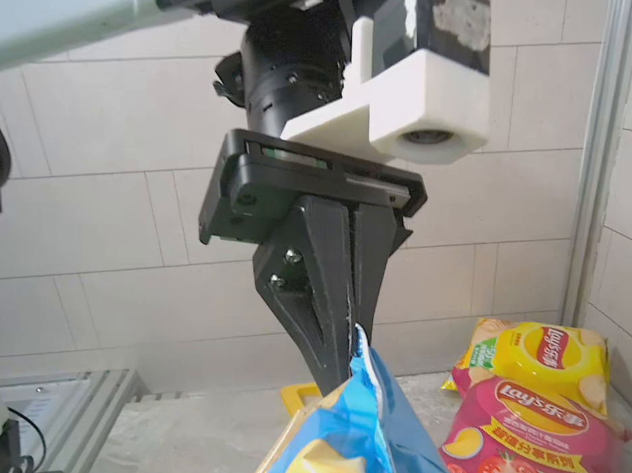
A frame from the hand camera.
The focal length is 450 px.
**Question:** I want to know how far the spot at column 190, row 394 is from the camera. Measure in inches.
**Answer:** ~27.9 inches

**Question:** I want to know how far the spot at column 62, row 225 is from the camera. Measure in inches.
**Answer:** ~27.7 inches

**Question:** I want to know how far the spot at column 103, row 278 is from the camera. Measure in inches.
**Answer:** ~28.6 inches

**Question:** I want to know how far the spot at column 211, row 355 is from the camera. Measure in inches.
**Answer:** ~30.0 inches

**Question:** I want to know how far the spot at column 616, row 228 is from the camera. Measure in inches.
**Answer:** ~24.4 inches

